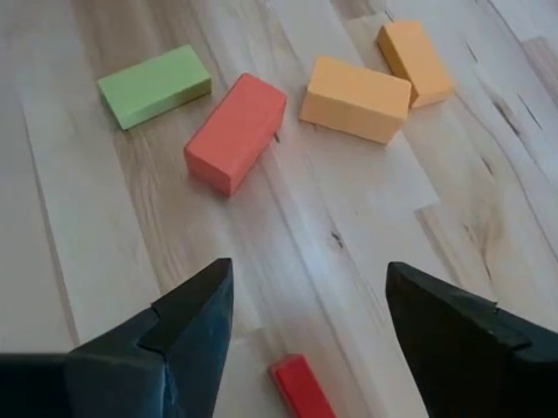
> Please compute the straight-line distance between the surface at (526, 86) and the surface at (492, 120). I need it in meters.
0.046 meters
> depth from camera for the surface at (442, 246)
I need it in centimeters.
22.5 centimeters
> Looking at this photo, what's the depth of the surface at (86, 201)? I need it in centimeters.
20.9 centimeters
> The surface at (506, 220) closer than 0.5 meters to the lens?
yes
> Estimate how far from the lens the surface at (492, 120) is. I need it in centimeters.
26.2 centimeters
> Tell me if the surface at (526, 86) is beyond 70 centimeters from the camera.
no
